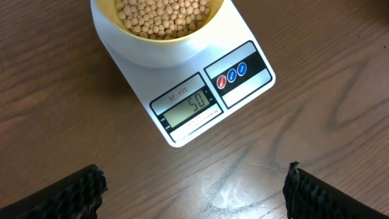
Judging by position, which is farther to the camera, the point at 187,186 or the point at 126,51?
the point at 187,186

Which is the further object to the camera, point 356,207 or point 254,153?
point 254,153

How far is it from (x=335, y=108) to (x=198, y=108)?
0.183 metres

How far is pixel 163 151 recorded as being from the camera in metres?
0.238

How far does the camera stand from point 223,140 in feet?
0.802

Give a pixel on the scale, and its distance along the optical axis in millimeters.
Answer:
(244, 97), 232 millimeters

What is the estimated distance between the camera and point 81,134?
0.231m

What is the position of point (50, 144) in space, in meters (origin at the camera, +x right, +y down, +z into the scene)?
(-0.170, 0.040, 0.228)

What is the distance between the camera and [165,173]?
23.7cm

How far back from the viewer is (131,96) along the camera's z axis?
238 mm

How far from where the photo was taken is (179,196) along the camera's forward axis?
238mm

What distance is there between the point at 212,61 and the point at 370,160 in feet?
0.808

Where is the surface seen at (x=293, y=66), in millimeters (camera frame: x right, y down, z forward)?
(126, -56, 255)

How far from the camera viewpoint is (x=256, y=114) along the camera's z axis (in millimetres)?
249

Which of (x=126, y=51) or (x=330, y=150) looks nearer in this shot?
(x=126, y=51)

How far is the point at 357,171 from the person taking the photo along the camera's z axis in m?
0.256

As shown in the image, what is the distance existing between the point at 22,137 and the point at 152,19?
202 millimetres

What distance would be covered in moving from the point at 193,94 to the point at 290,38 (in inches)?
5.93
